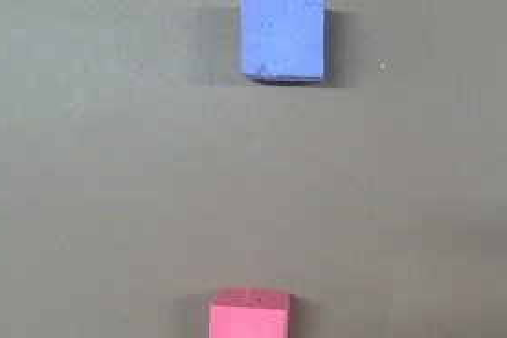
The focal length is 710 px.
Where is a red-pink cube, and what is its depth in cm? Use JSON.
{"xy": [248, 335], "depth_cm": 57.1}
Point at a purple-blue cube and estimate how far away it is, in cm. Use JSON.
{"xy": [281, 39], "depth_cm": 52.5}
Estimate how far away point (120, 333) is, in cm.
62.7
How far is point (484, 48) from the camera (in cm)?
58.5
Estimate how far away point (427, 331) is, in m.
0.633
